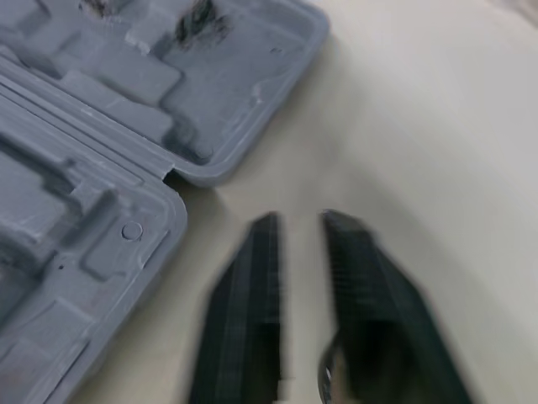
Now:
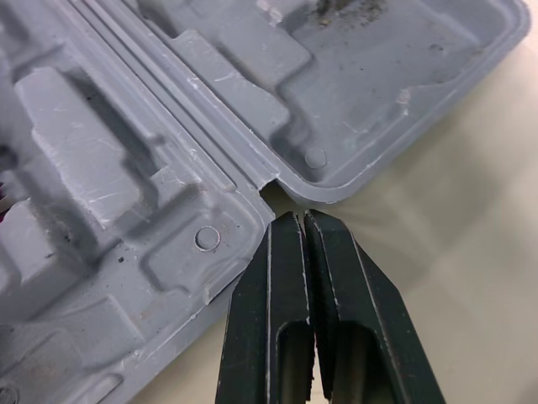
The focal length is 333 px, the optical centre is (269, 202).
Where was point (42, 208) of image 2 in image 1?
out of view
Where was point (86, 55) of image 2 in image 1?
out of view
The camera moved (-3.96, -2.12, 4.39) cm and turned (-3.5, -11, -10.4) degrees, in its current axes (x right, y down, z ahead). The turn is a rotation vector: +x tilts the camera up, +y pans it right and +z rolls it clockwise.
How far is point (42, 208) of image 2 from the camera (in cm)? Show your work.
Match in image 1: out of view, so can't triangulate
Depth ≈ 10.5 cm
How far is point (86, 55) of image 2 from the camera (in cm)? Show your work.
Match in image 1: out of view, so can't triangulate
Depth ≈ 12.2 cm
